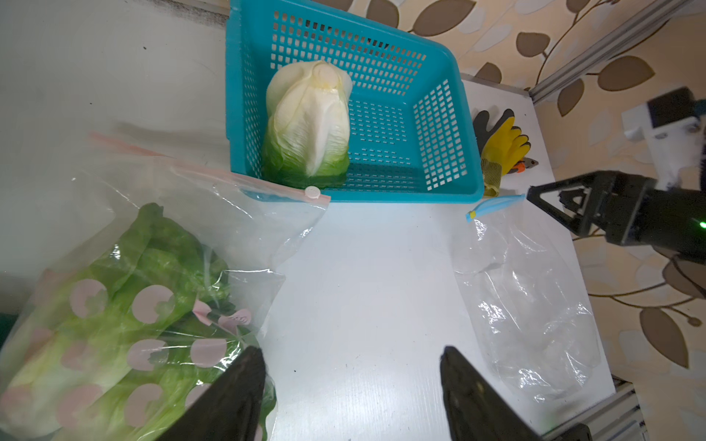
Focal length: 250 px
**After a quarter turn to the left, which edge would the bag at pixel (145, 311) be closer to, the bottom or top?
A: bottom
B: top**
A

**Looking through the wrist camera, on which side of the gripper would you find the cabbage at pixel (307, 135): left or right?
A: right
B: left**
B

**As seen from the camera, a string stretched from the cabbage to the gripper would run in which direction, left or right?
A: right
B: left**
A

